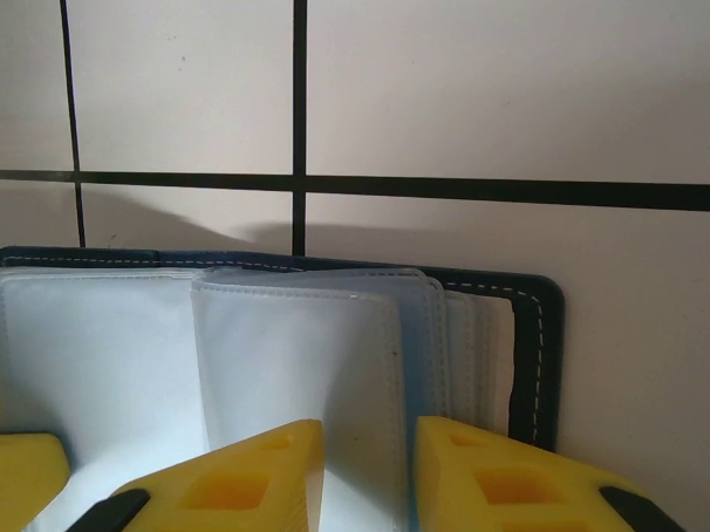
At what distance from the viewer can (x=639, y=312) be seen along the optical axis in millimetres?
74

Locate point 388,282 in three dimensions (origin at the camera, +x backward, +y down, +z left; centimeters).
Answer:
(-8.7, 0.3, -0.6)

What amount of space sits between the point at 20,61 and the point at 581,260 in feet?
0.662

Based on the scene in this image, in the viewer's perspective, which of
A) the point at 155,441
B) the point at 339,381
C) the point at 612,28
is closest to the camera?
the point at 612,28

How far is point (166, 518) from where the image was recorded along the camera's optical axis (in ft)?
0.189

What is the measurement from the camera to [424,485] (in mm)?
85

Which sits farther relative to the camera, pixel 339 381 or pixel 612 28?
pixel 339 381

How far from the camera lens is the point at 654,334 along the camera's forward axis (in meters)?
0.073

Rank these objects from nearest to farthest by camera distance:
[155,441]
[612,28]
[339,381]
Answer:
[612,28]
[339,381]
[155,441]

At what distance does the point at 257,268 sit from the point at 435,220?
0.160ft

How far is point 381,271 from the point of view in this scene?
0.096 metres

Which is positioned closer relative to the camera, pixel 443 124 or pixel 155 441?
pixel 443 124

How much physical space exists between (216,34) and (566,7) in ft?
0.272

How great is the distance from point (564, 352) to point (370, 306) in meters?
0.035

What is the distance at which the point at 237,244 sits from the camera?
0.401 feet

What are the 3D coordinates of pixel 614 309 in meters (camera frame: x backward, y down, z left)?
(-0.076, 0.007, -0.043)

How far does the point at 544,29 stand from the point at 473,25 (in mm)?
12

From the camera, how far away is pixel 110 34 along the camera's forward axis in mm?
140

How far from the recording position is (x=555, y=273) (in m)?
0.080

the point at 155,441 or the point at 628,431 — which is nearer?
the point at 628,431

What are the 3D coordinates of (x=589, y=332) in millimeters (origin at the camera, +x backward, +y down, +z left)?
(-78, 11, -40)

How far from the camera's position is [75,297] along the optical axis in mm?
123

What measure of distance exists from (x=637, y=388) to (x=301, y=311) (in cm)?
6.2
